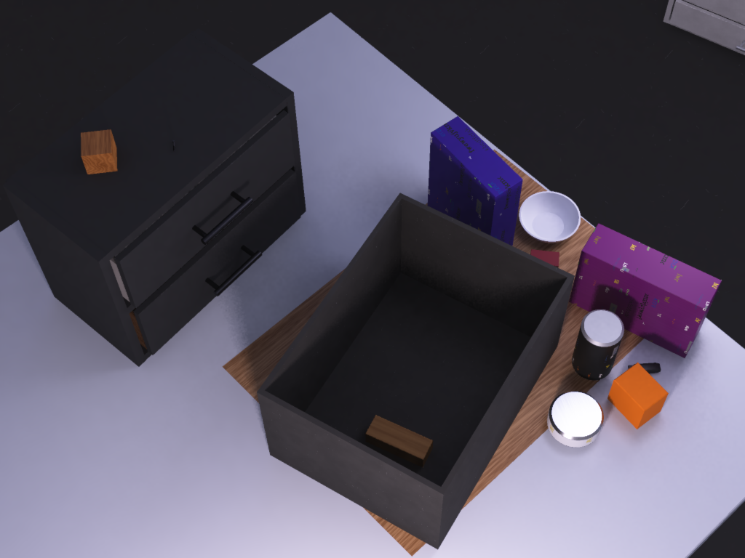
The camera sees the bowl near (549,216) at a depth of two hundred eleven centimetres.
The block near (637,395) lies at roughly one hundred eighty-six centimetres from the camera.
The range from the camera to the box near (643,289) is one hundred eighty-eight centimetres.
